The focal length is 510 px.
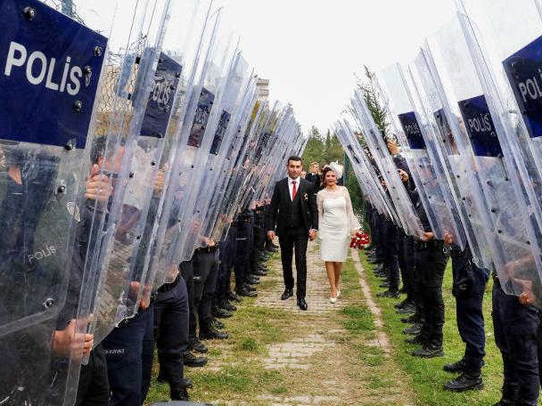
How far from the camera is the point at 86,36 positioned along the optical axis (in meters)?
1.40

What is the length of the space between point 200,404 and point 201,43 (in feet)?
6.60

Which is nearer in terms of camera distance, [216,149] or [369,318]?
[216,149]

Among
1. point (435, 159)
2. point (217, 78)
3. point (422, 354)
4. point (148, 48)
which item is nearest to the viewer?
point (148, 48)

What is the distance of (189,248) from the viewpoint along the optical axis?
12.5 feet

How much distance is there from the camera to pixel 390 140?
5.77 metres

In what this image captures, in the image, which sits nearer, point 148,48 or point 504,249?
point 148,48

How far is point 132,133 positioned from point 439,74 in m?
1.85

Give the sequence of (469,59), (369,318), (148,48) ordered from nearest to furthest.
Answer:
(148,48)
(469,59)
(369,318)

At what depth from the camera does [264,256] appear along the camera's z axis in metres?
11.8

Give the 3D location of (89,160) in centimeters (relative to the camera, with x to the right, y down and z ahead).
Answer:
(-56, -13, 158)

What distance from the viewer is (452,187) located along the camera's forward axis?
3.58 meters

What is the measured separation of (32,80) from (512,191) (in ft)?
7.29

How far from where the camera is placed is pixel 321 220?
7572mm

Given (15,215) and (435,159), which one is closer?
(15,215)

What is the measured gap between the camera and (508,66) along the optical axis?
77.9 inches

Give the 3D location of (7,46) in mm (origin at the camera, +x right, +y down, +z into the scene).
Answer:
(-580, -344, 1130)

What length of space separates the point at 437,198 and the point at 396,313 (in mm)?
2992

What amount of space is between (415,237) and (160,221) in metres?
3.40

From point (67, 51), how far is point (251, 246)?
8120 millimetres

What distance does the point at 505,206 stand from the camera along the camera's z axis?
262 centimetres

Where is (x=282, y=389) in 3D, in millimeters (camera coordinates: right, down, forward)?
(98, 1627, 4409)

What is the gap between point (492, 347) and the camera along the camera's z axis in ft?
17.6
